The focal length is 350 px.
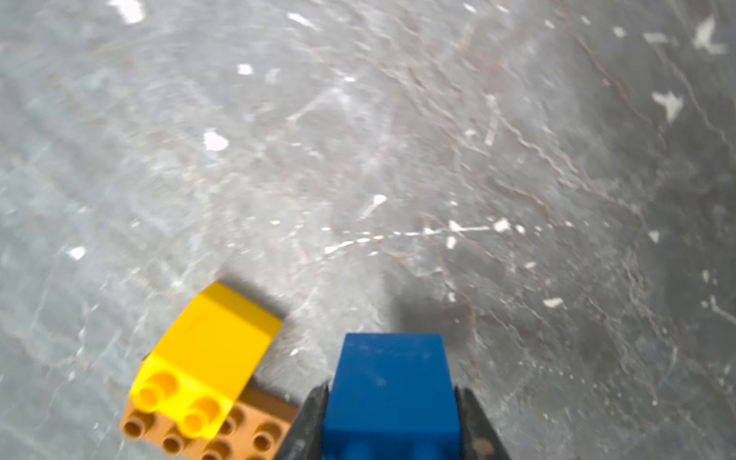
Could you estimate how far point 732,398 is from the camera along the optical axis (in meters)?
0.137

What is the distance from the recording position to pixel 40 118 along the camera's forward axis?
0.141 m

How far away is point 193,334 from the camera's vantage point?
0.131 m

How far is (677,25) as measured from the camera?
0.110 m

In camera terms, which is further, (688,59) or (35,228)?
(35,228)

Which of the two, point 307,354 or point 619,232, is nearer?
point 619,232

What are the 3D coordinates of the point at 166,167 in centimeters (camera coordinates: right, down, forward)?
(-7.7, -2.3, 14.0)

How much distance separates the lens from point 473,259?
135 millimetres

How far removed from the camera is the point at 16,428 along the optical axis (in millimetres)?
173

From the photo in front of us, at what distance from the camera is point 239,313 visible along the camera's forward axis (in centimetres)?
13.9

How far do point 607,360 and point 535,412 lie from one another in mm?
36

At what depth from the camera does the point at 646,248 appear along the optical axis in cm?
12.8

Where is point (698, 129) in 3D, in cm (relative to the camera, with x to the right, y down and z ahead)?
(12.2, -3.4, 11.6)

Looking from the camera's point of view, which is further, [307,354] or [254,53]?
[307,354]

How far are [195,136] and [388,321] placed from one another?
0.329 ft

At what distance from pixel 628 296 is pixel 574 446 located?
0.066 metres

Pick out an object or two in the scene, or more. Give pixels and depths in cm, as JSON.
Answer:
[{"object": "blue brick", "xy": [392, 405], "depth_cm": 8.1}]

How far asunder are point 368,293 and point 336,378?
53 mm
